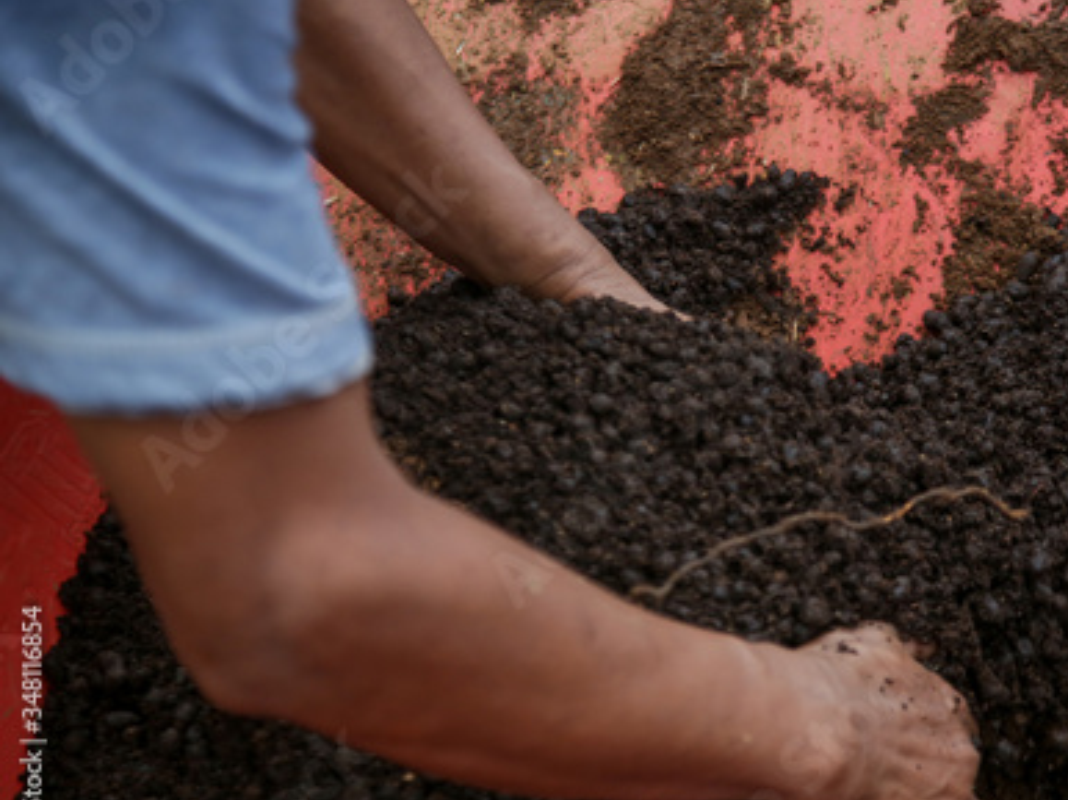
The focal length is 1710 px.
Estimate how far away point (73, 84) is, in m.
0.54
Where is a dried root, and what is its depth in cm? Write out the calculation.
Position in the image: (823, 519)
Endpoints: (632, 591), (1025, 510)
Size in the image = sqrt((1025 - 632)**2 + (591 - 510)**2) = 401 px
Actual size ~ 19.0 cm
Distance from the camera = focal length * actual size / size in the image = 1710 * 19.0 / 401 = 81.0 cm
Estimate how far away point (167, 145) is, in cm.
54.0
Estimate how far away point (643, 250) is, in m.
1.05
